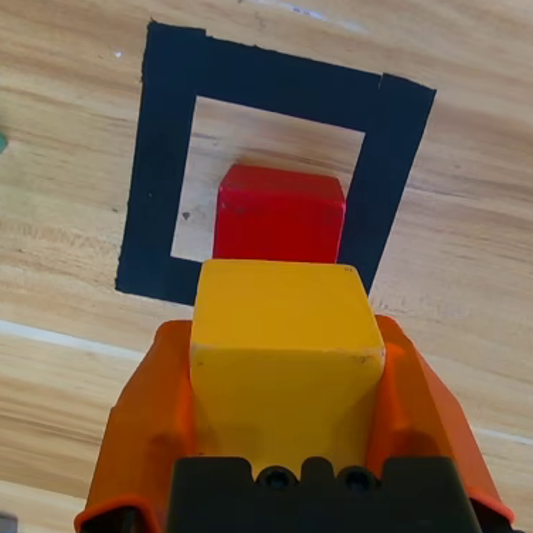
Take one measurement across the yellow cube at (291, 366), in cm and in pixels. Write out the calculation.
Physical span: about 3.9 cm
Edge pixels: (190, 363), (381, 370)
Span in the image = sqrt((381 - 190)^2 + (370 - 363)^2) = 191 px
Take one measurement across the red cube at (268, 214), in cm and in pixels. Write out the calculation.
Physical span: about 3.9 cm
Edge pixels: (218, 210), (343, 220)
Span in the image = sqrt((343 - 218)^2 + (220 - 210)^2) = 125 px
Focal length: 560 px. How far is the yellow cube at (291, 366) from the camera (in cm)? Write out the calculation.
Depth = focal length * physical span / span in the image = 560 * 3.9 / 191 = 11.4 cm
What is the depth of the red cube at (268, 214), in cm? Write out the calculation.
Depth = focal length * physical span / span in the image = 560 * 3.9 / 125 = 17.5 cm
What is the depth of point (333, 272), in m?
0.137
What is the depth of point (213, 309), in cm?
12.3
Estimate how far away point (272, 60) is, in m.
0.193
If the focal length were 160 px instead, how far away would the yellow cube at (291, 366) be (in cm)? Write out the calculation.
Depth = focal length * physical span / span in the image = 160 * 3.9 / 191 = 3.3 cm
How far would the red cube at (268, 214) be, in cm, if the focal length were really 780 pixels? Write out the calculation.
Depth = focal length * physical span / span in the image = 780 * 3.9 / 125 = 24.3 cm
